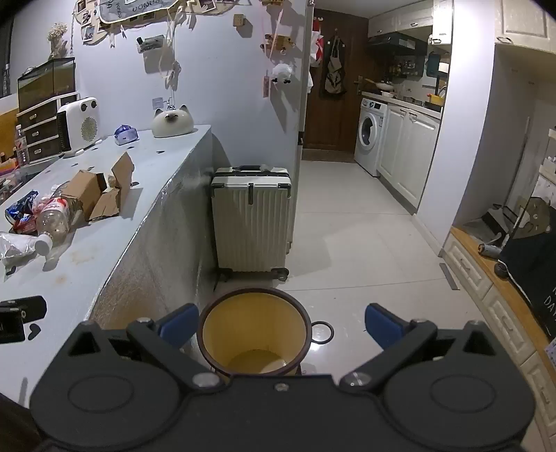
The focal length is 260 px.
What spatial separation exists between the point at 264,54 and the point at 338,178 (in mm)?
1791

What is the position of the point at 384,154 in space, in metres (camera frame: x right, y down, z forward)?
(1.025, -0.889, 2.409)

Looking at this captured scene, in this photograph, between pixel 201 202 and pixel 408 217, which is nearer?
pixel 201 202

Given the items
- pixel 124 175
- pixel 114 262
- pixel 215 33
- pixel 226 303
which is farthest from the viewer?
pixel 215 33

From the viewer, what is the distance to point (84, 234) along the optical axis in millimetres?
362

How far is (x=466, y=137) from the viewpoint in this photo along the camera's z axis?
122.6cm

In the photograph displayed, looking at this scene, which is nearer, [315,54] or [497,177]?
[497,177]

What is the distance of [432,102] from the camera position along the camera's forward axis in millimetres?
1541

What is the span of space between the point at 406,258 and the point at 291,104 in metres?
1.18

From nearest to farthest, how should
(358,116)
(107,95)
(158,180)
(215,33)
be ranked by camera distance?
1. (158,180)
2. (215,33)
3. (107,95)
4. (358,116)

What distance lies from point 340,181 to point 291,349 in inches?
83.61

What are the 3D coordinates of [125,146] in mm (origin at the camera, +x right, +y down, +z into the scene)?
(-624, -372, 831)

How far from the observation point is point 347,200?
217.3 cm

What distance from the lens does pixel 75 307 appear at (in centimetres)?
23.8

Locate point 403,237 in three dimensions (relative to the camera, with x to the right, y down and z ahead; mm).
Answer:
(876, -29, 1765)

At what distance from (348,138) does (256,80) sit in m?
2.49

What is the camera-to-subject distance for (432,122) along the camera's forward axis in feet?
5.13

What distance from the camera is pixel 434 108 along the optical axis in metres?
1.53

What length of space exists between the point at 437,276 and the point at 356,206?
3.034 feet

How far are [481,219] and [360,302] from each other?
109.4 cm

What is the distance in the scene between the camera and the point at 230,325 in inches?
25.79

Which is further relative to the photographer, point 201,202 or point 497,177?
point 497,177

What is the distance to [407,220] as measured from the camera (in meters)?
1.97
